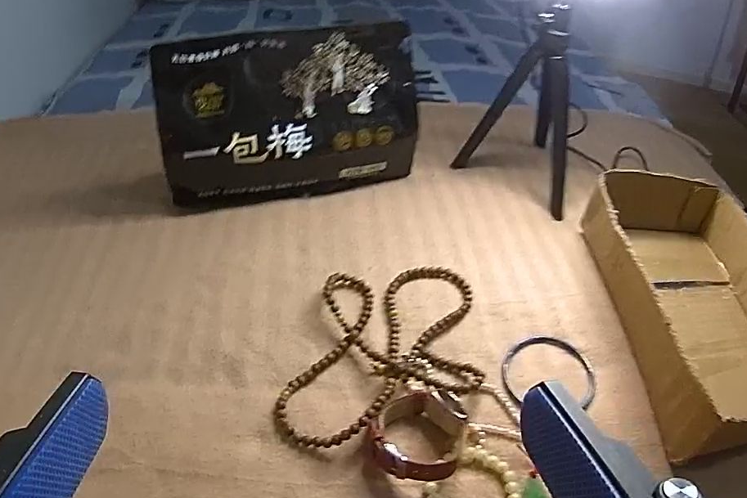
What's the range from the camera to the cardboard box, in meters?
0.340 meters
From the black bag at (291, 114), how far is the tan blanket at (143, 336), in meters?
0.226 meters
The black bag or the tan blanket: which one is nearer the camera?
the tan blanket
